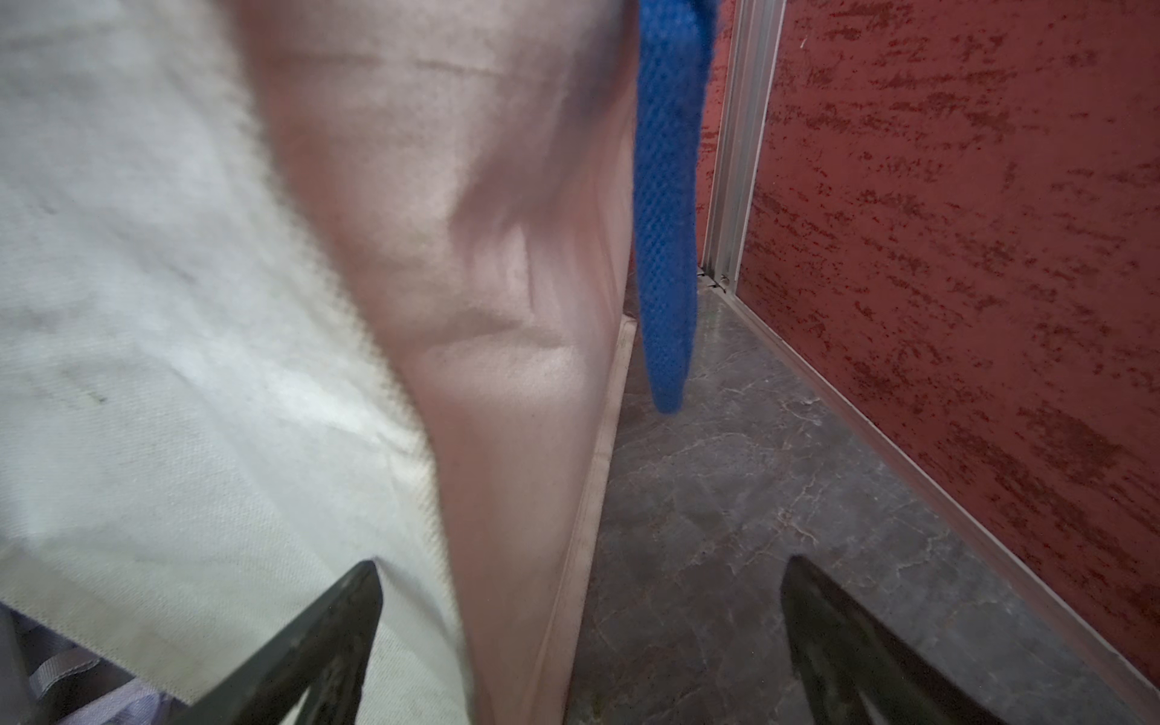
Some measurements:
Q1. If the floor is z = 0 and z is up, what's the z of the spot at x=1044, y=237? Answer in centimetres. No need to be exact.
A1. ~12 cm

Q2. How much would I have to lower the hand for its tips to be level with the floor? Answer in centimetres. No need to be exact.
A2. ~11 cm

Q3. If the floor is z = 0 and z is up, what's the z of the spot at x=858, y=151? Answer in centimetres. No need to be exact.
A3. ~14 cm

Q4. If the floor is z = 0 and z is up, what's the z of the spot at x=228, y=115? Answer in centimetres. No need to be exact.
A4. ~20 cm

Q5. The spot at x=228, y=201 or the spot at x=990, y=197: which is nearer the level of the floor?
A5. The spot at x=990, y=197

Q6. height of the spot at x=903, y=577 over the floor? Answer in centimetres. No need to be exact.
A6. ~0 cm

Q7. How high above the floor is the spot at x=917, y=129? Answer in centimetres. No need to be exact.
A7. ~16 cm

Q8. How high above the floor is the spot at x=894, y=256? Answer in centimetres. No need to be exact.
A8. ~8 cm

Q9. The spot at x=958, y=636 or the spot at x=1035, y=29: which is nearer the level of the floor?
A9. The spot at x=958, y=636

